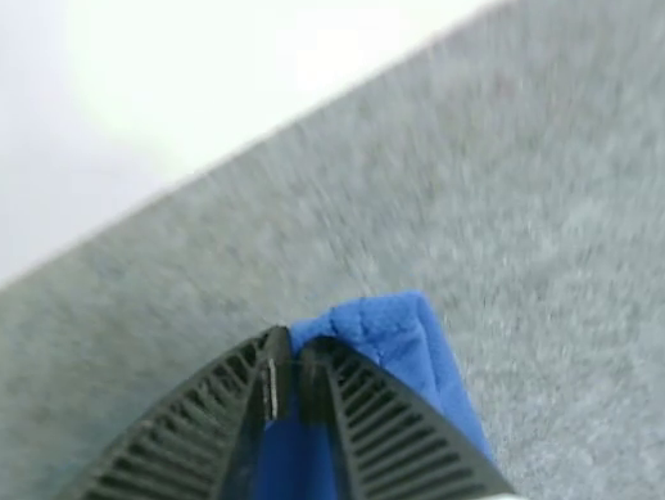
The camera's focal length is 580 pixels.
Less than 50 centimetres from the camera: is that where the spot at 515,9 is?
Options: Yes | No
Yes
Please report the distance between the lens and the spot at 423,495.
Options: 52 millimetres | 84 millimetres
84 millimetres
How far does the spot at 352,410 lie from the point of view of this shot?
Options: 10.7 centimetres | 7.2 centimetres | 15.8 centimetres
10.7 centimetres
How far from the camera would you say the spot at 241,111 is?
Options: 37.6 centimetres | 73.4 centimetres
37.6 centimetres
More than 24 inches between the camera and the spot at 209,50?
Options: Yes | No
No
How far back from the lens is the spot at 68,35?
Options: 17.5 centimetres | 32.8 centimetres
32.8 centimetres
